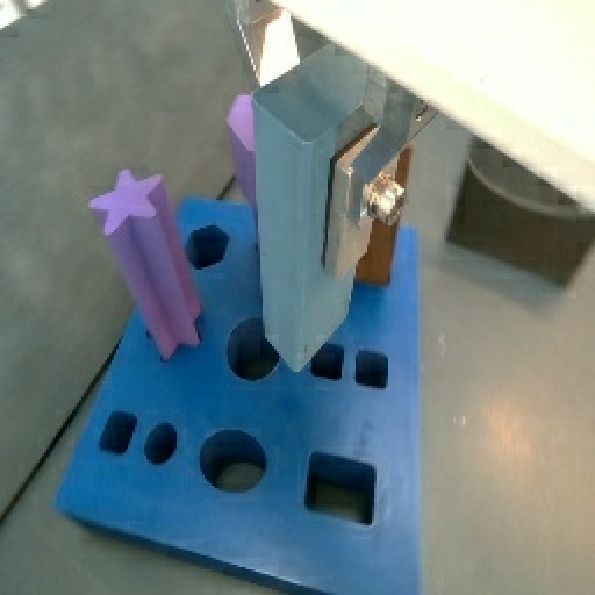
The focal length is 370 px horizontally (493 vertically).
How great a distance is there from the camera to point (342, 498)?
0.271 m

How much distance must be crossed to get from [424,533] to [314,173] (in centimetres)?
22.8

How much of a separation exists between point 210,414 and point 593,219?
34.3 cm

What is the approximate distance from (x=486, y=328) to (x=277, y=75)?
0.291m

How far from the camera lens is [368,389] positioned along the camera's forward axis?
26.0 cm

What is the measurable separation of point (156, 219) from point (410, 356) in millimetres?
189

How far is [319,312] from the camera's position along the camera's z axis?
6.85 inches

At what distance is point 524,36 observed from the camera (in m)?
0.066

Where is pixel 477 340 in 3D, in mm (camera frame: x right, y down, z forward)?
(172, 28, 332)

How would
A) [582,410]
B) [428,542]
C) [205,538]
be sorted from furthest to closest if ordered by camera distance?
[582,410] > [428,542] > [205,538]

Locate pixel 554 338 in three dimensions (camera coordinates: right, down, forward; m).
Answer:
(0.241, 0.026, 0.329)

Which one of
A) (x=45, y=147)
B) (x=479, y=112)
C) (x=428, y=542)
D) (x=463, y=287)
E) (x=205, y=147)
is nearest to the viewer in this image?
(x=479, y=112)

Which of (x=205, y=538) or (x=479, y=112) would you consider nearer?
(x=479, y=112)

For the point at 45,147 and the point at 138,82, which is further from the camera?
the point at 138,82

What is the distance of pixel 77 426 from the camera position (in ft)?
1.018

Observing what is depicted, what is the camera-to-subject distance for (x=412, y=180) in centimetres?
43.9

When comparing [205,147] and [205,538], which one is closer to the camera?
[205,538]

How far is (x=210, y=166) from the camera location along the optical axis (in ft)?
1.405

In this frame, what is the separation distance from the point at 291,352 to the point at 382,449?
0.098 metres

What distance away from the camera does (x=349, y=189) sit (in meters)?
0.123

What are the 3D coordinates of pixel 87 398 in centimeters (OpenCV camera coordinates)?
(-18.1, 6.6, 32.2)

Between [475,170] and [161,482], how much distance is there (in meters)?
0.329

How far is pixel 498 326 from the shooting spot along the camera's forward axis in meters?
0.337
